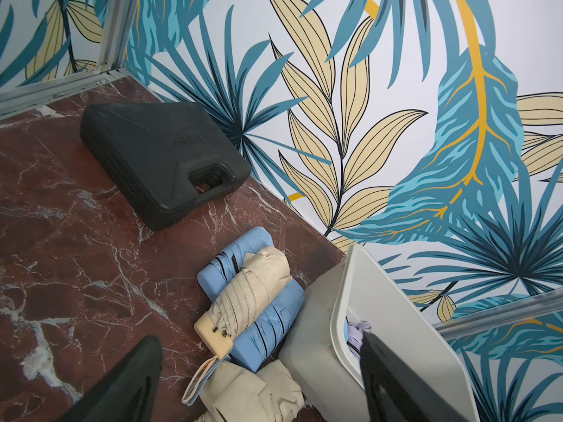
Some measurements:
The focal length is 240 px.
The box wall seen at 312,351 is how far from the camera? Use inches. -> 12.2
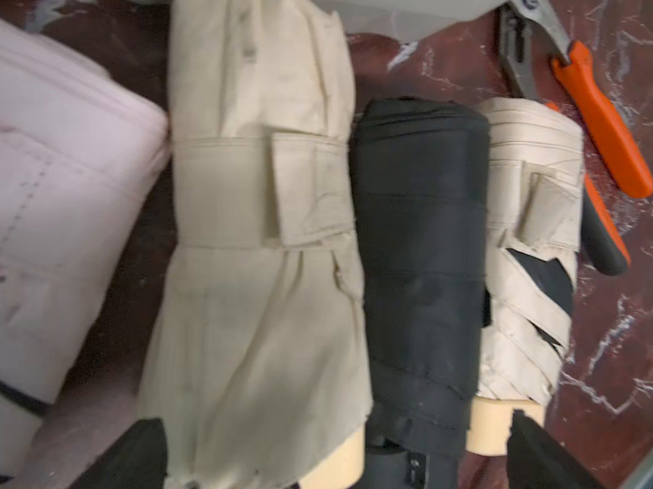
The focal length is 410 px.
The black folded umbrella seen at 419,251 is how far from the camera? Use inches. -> 6.3
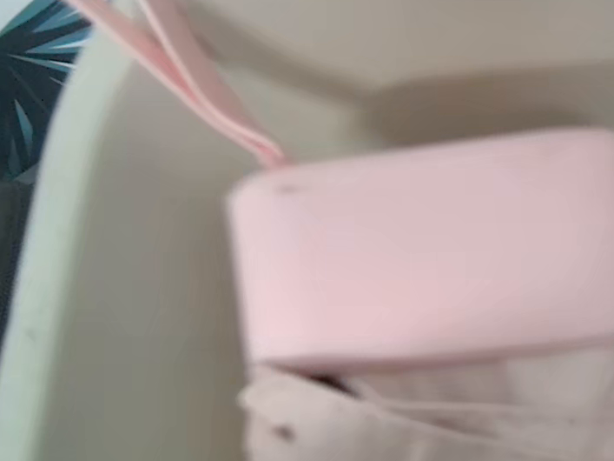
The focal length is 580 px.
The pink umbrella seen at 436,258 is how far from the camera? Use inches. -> 2.7
